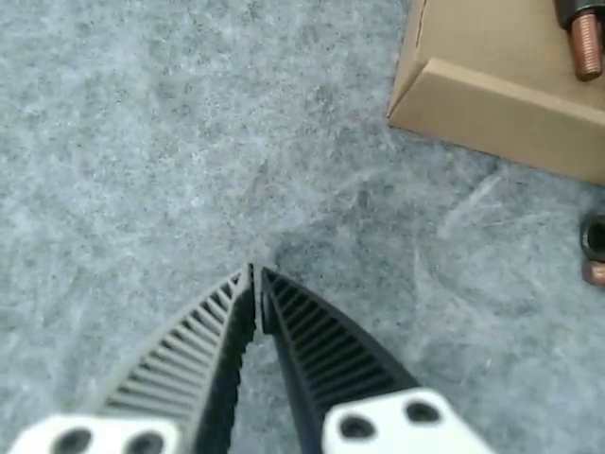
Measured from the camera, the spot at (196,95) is 17.4 centimeters away.
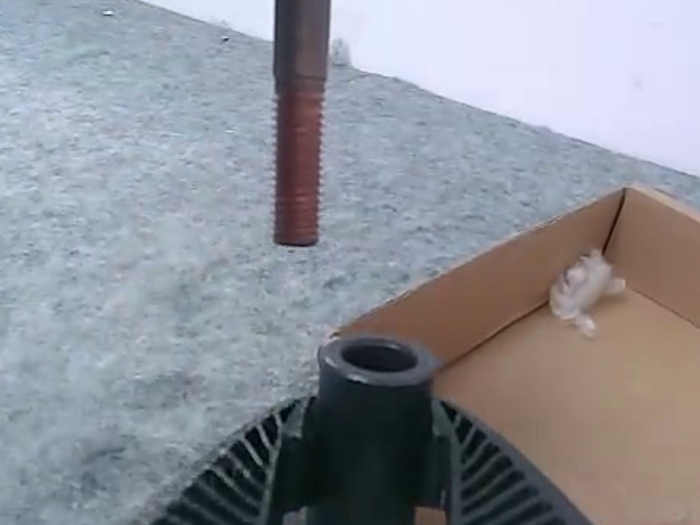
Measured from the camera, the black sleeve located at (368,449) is 11.8 centimeters away.
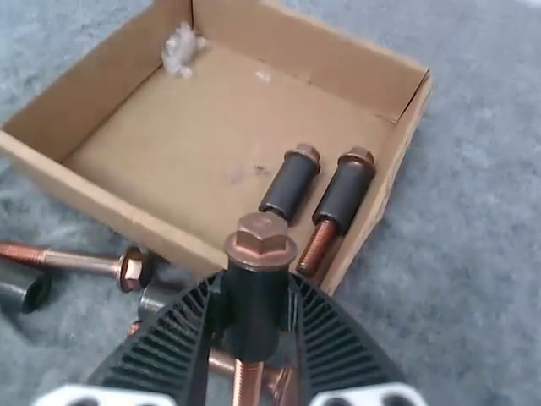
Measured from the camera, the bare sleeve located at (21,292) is 15.2 centimeters away.
